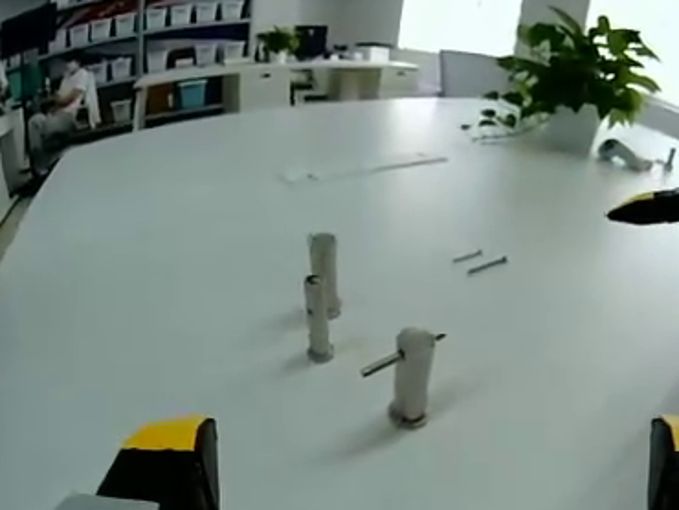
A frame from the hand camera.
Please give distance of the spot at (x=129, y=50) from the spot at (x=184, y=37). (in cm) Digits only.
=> 74.0
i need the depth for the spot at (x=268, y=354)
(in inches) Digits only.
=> 10.6
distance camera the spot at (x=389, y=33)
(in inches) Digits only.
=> 158.6
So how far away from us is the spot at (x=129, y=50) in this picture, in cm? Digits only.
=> 385.4
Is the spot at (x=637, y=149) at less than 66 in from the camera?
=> Yep
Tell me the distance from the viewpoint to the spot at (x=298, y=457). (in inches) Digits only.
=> 7.9
